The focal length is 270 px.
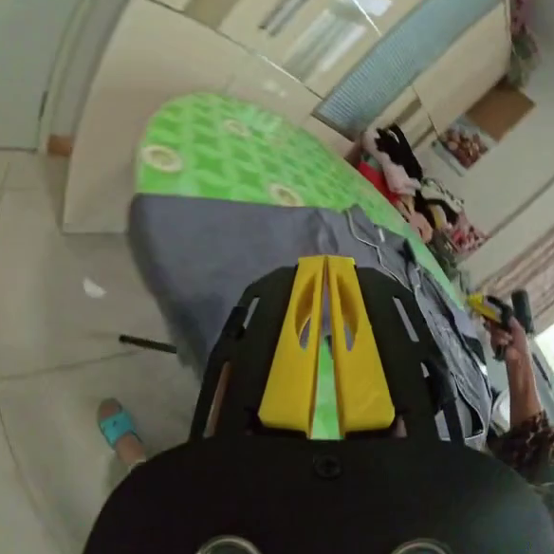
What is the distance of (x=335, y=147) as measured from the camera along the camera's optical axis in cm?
147.8

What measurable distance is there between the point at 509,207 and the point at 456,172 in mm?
616

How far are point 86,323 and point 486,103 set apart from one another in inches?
134.61

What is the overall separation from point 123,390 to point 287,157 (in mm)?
996

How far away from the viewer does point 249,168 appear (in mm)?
463

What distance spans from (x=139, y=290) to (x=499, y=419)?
73.97 inches

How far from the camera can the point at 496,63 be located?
120.3 centimetres

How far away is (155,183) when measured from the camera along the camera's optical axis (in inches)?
11.70

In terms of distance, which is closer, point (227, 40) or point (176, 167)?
point (176, 167)

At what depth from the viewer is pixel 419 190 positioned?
183.8 centimetres

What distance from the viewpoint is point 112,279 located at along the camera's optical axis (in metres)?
1.128

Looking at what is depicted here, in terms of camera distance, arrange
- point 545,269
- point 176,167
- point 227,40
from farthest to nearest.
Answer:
point 545,269, point 227,40, point 176,167

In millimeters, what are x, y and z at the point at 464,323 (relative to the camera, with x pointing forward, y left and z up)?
(725, -603, -162)

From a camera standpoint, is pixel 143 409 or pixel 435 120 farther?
pixel 435 120

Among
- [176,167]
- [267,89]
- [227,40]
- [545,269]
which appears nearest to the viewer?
[176,167]

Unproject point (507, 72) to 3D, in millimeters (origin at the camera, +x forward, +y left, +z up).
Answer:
(1355, -2023, 1864)

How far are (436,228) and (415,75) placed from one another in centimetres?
117.8

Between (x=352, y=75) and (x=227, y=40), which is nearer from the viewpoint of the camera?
(x=227, y=40)

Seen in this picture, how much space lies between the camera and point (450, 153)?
6.732 ft

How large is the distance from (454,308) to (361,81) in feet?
3.848

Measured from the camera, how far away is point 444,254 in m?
1.851

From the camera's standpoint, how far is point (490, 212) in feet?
6.136

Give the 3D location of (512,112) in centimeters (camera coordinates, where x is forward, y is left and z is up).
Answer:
(156.1, -218.2, 155.9)
